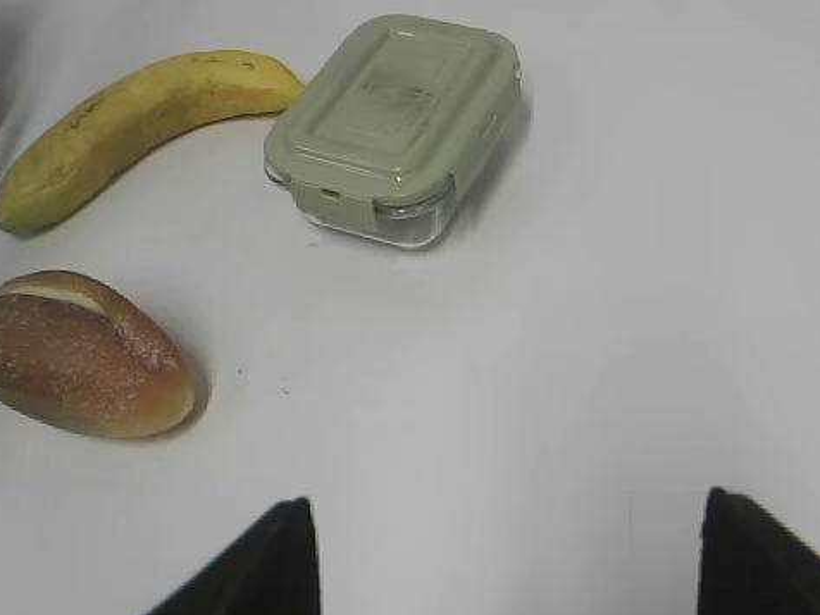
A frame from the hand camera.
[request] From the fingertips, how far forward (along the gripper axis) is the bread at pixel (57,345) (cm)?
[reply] About 24.1 centimetres.
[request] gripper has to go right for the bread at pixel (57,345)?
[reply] Nope.
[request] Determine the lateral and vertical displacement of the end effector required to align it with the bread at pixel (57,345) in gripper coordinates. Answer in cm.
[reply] 18.6 centimetres to the left and 6.2 centimetres down.
